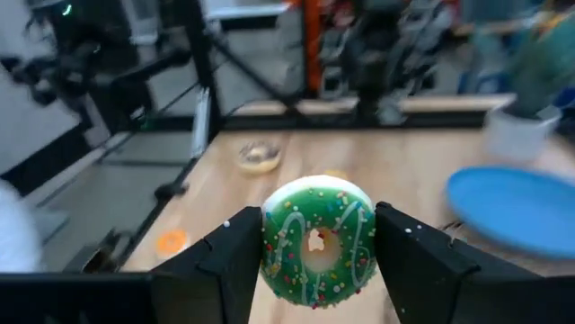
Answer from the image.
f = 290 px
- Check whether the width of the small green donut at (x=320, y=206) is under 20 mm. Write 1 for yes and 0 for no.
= 0
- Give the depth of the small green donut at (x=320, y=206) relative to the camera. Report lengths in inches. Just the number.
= 3.6
